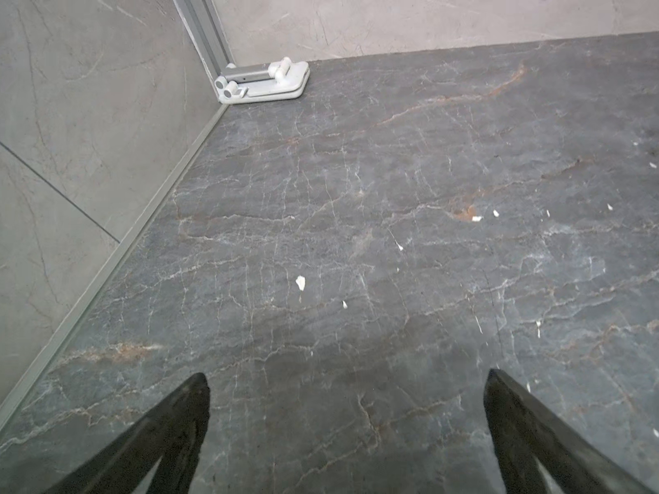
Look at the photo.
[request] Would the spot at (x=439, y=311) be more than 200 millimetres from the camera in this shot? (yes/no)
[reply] No
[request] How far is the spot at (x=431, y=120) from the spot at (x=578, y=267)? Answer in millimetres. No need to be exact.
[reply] 173 millimetres
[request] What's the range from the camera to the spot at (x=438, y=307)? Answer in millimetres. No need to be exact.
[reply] 161 millimetres
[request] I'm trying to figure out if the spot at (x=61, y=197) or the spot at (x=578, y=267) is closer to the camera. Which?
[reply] The spot at (x=578, y=267)
